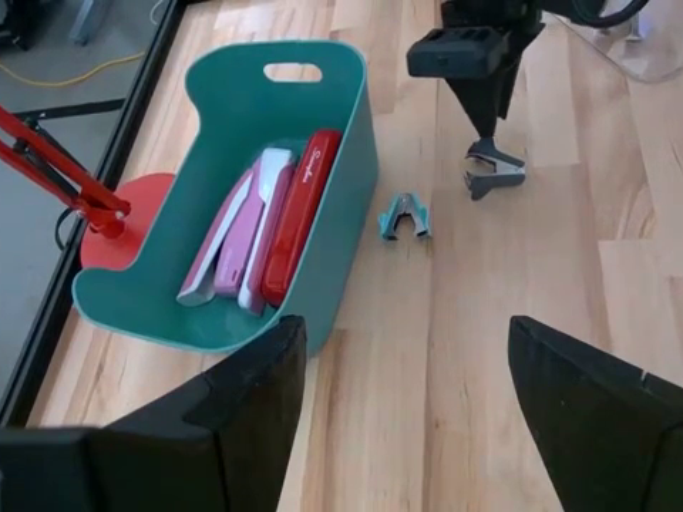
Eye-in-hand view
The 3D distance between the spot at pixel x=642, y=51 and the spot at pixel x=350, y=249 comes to 351 millimeters.
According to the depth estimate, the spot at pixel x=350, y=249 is 412 millimeters from the camera.
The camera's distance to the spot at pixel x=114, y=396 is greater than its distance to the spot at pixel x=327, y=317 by 59 millimeters.
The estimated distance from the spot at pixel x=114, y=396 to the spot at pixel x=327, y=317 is 224 millimeters.
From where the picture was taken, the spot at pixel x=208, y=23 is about 677 millimeters away.
